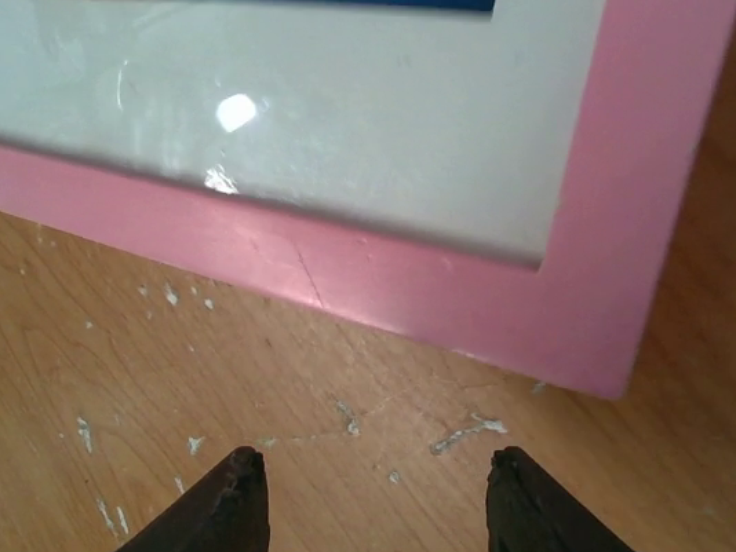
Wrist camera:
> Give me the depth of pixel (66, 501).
Maybe 0.206 m.
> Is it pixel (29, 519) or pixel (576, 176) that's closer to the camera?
I'd say pixel (576, 176).
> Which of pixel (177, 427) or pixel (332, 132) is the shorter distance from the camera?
pixel (332, 132)
